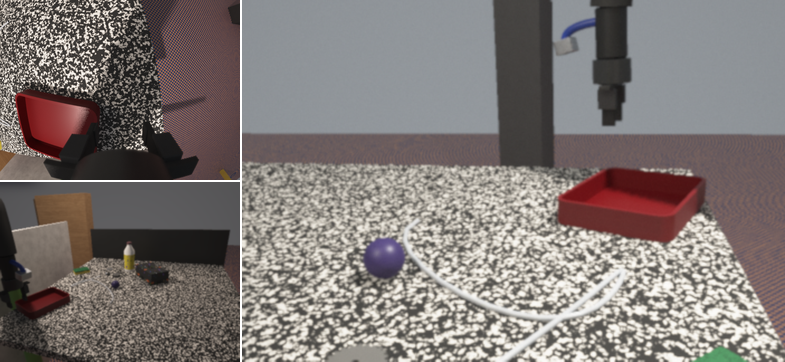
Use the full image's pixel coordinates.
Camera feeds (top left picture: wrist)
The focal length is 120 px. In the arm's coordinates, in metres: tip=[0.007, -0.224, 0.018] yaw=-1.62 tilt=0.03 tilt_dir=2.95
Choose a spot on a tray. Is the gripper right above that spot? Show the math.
Tray: at (53, 119)
Going straight down, the gripper lands at: (120, 100)
Gap right in the picture ≈ -0.150 m
Gap up in the picture ≈ -0.043 m
Picture right, in the arm's axes = (cos(yaw), sin(yaw)) = (cos(-1.62), sin(-1.62)) = (-0.049, -0.999)
Picture up, in the arm's axes = (-sin(yaw), cos(yaw)) = (0.999, -0.049)
Move = gap right × picture right + gap up × picture up = -0.150 × (-0.049, -0.999) + (-0.043) × (0.999, -0.049) = (-0.036, 0.152) m
New position = tip + move = (0.007, -0.224) + (-0.036, 0.152) = (-0.029, -0.072) m
Length of the move = √((-0.036)² + 0.152²) = 0.156 m
Lined up (within 0.02 m)? 0.156 ≥ 0.02, so no
